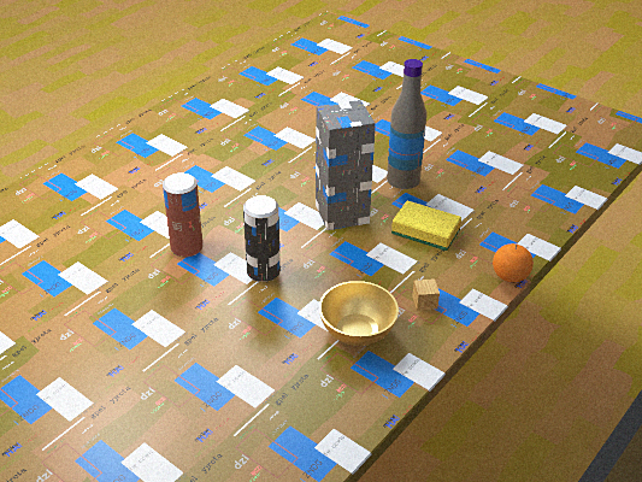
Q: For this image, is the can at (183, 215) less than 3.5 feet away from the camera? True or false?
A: False.
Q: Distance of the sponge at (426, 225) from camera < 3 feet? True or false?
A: False.
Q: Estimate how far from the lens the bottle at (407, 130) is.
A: Approximately 4.8 feet.
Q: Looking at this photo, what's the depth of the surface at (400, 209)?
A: Approximately 4.9 feet.
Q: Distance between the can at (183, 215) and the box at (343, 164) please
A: Approximately 0.9 feet.
